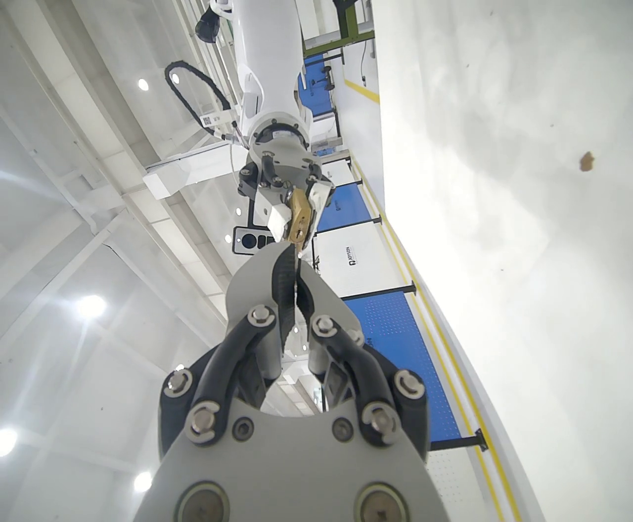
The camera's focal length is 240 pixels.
Seen from the camera, of pixel (103, 485) and pixel (147, 120) the further one is pixel (147, 120).
The range from the camera to pixel (363, 269) is 3.01 m.
From the viewpoint of this photo, pixel (519, 188) is 0.22 m away.
Pixel (93, 33) lies at roughly 3.11 m from the camera.
Seen from the camera, of pixel (351, 80) and pixel (124, 461) the further one is pixel (351, 80).
The Euclidean distance from pixel (351, 80) to pixel (93, 33) measures 4.03 m.
